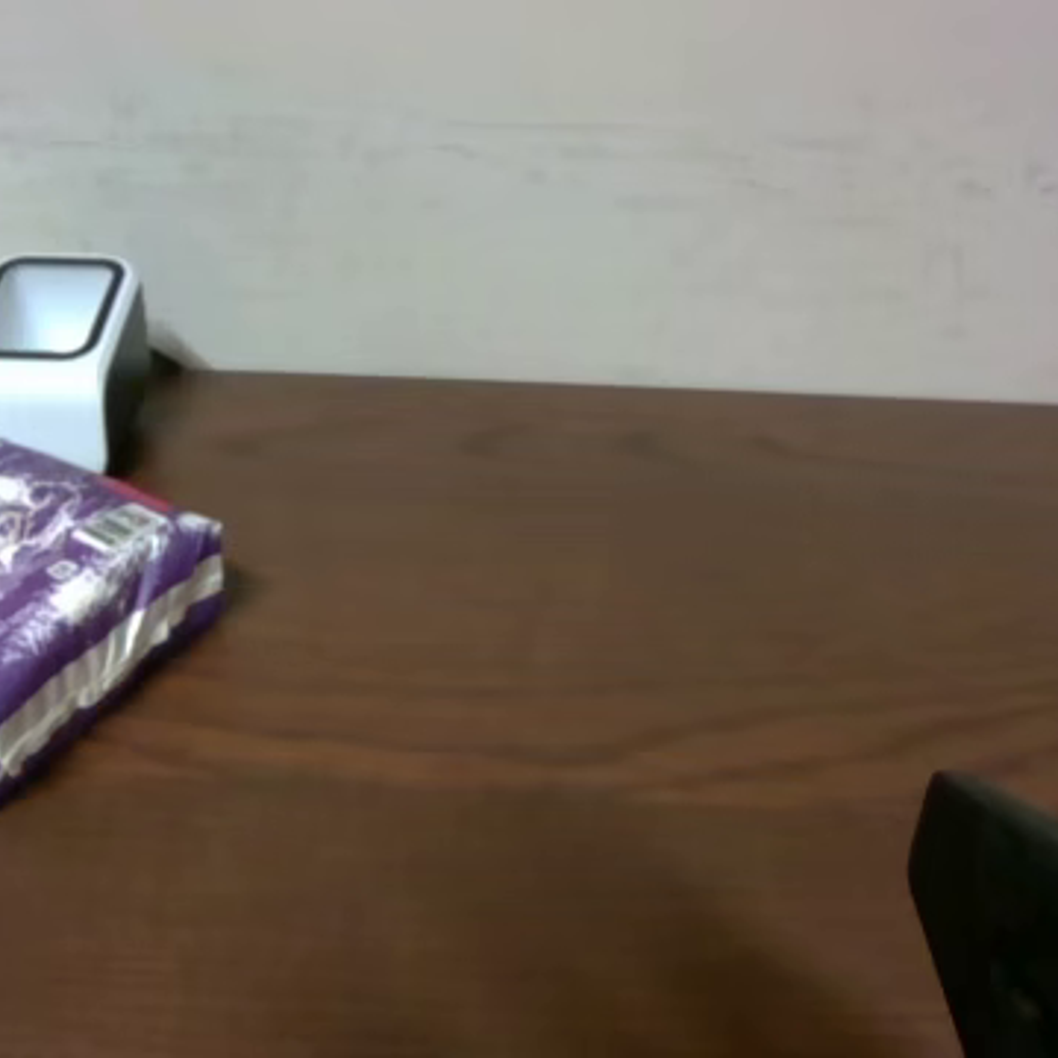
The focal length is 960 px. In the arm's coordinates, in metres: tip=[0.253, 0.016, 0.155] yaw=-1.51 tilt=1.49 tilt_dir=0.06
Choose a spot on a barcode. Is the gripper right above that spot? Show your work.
Barcode: at (116, 527)
Where the gripper would land: below the picture
Error right in the picture ≈ -0.108 m
Error up in the picture ≈ 0.232 m
Picture right, in the arm's axes = (cos(yaw), sin(yaw)) = (cos(-1.51), sin(-1.51)) = (0.061, -0.998)
Picture up, in the arm's axes = (-sin(yaw), cos(yaw)) = (0.998, 0.061)
Move = error right × picture right + error up × picture up = -0.108 × (0.061, -0.998) + 0.232 × (0.998, 0.061) = (0.225, 0.122) m
Goal = tip + move = (0.253, 0.016) + (0.225, 0.122) = (0.478, 0.138) m
Distance to move = √(0.225² + 0.122²) = 0.256 m
Lined up (within 0.02 m)? 0.256 ≥ 0.02, so no
